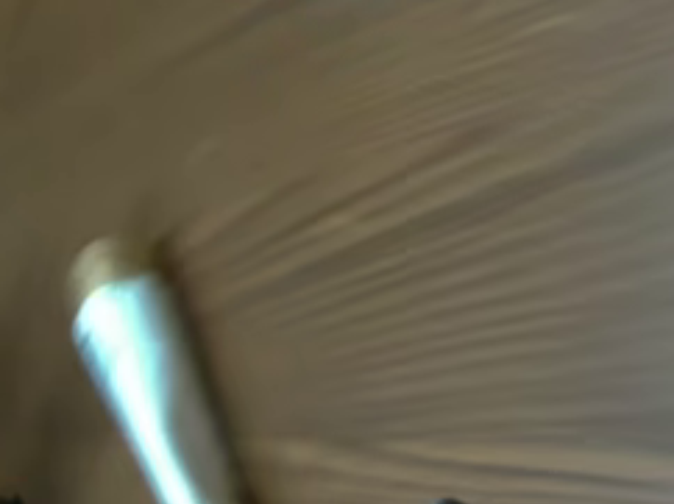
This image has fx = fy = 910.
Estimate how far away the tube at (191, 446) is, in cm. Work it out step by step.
True size ~ 4.3 cm
Edges: (140, 467), (220, 435)
Size in the image = sqrt((220 - 140)**2 + (467 - 435)**2) = 86 px
Distance = focal length * true size / size in the image = 910 * 4.3 / 86 = 45.5 cm
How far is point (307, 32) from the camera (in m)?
0.423
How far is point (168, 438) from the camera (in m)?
0.440
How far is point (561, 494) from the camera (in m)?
0.317
